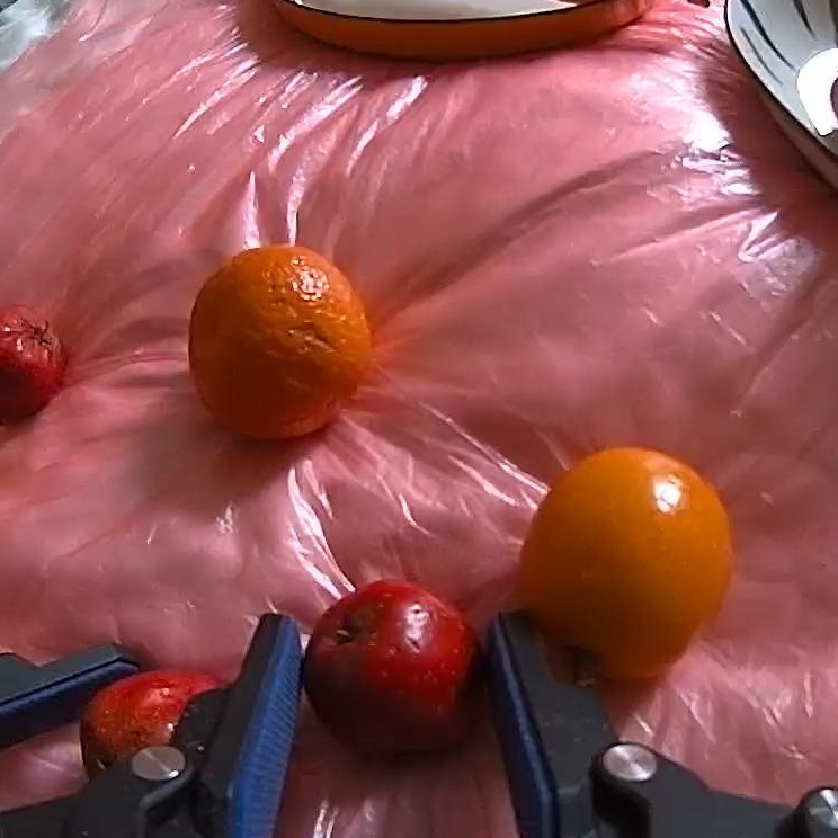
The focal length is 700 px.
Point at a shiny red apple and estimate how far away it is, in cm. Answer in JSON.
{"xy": [390, 654], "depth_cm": 11.2}
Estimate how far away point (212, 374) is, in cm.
15.0
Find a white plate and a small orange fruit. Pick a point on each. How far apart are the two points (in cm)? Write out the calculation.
White plate: pixel (778, 9), depth ≈ 18.9 cm
Small orange fruit: pixel (277, 329), depth ≈ 14.1 cm
Offset across the image ≈ 21.8 cm
Depth offset = 18.9 - 14.1 = 4.8 cm
Total distance = sqrt(offset across the image^2 + depth offset^2) = sqrt(21.8^2 + 4.8^2) = 22.3 cm
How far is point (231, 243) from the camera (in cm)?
18.3
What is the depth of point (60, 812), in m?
0.071
